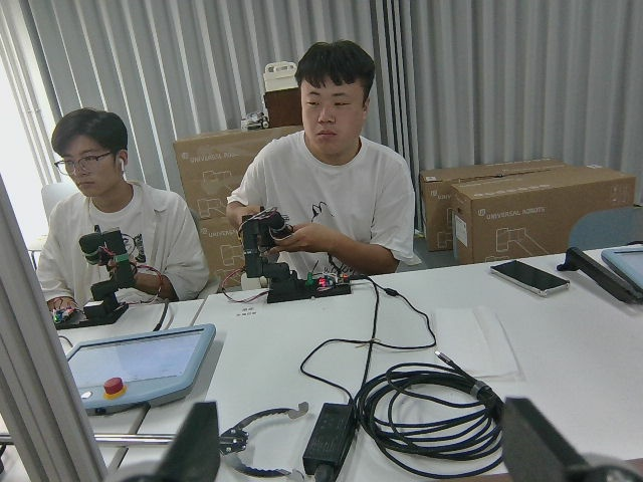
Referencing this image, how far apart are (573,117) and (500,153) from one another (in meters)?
0.514

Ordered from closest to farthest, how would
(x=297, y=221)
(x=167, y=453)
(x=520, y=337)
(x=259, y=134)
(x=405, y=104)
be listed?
(x=167, y=453), (x=520, y=337), (x=297, y=221), (x=259, y=134), (x=405, y=104)

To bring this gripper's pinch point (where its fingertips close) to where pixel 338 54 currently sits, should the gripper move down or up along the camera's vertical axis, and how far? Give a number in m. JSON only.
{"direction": "up", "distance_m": 0.489}

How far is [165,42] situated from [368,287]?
2.535 meters

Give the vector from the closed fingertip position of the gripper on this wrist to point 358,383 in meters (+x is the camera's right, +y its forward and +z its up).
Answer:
(0.045, 0.606, -0.176)

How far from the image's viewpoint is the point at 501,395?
0.694 metres

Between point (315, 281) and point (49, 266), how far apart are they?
90.2 cm

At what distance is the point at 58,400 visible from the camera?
416 mm

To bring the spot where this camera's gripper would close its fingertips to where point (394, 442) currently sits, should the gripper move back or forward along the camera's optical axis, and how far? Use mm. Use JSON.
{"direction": "forward", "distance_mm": 464}

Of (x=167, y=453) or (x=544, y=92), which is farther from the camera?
(x=544, y=92)

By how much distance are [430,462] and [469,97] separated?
2.923 metres

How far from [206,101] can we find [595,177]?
239.0cm

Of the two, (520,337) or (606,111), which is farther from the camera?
(606,111)

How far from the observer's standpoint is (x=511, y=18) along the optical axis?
2933 mm

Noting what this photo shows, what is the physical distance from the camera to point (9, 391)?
1.354 feet

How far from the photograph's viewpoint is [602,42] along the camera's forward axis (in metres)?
2.970

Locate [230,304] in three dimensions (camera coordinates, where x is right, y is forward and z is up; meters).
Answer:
(-0.218, 1.094, -0.149)

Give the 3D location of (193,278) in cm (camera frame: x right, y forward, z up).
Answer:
(-39.9, 143.2, -11.5)

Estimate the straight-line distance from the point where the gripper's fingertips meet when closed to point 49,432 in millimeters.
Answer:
393

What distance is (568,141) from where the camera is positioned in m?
3.194

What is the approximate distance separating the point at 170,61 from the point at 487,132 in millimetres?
2139

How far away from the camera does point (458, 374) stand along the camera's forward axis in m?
0.739

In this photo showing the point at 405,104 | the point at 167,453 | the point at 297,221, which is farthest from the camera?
the point at 405,104

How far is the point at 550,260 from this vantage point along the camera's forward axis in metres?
1.101

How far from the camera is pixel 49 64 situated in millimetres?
2963

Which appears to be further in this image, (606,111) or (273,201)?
(606,111)

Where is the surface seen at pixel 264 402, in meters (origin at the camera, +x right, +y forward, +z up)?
(-0.094, 0.746, -0.257)
